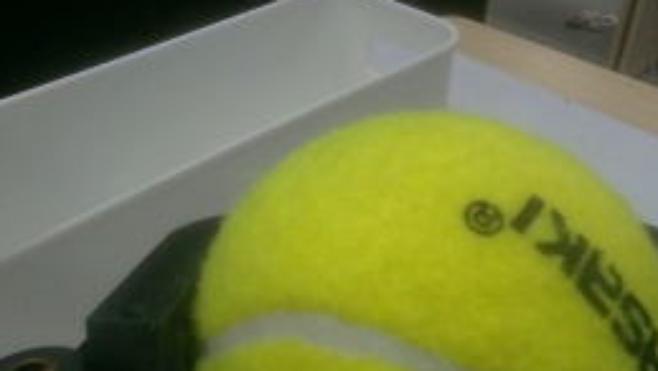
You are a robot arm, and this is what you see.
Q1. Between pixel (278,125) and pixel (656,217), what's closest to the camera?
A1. pixel (278,125)

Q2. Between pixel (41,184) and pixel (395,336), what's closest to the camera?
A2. pixel (395,336)

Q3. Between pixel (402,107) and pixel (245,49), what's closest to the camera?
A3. pixel (402,107)

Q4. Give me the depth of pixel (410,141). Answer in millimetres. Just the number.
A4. 60

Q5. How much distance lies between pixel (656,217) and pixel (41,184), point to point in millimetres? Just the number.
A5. 300

